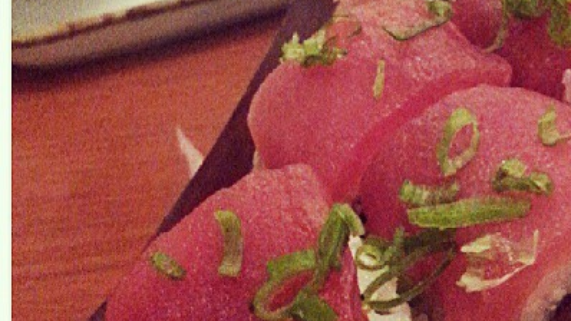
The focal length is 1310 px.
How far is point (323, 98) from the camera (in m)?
0.200
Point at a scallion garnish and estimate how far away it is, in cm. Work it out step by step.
Position in the image: (469, 212)
Edges: (409, 218), (530, 205)
Size in the image = √((530 − 409)² + (218 − 205)²) = 122 px
Physical size ≈ 1.7 cm
Depth = focal length × physical size ÷ size in the image = 1310 × 1.7 ÷ 122 = 18.3 cm
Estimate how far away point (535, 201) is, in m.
0.181
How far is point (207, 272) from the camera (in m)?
0.172
